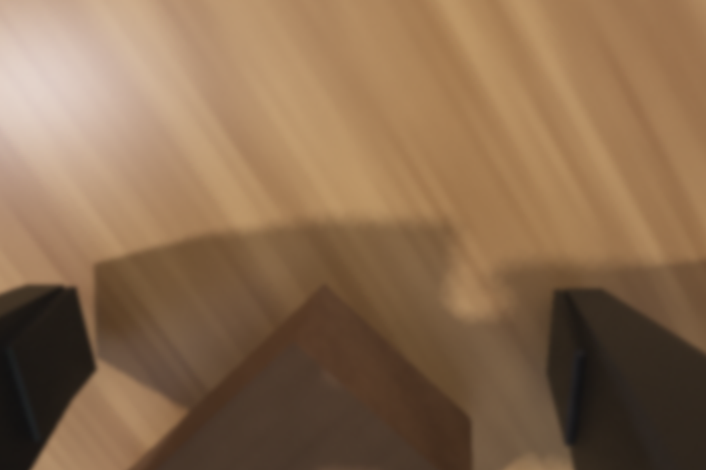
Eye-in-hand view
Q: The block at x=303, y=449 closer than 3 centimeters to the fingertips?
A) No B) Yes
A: B)
